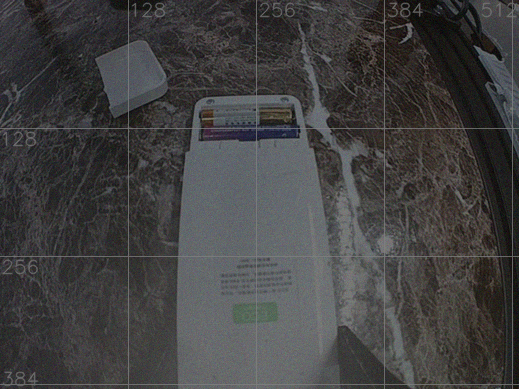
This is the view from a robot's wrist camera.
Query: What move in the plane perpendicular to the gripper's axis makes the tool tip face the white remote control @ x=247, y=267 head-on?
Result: 0.4 cm to the left and 2.7 cm up
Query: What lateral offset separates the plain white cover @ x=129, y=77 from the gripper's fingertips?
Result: 7.6 cm to the left
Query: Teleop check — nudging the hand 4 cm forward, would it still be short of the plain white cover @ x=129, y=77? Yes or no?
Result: Yes
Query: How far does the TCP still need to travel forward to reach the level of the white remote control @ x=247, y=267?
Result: 1.2 cm
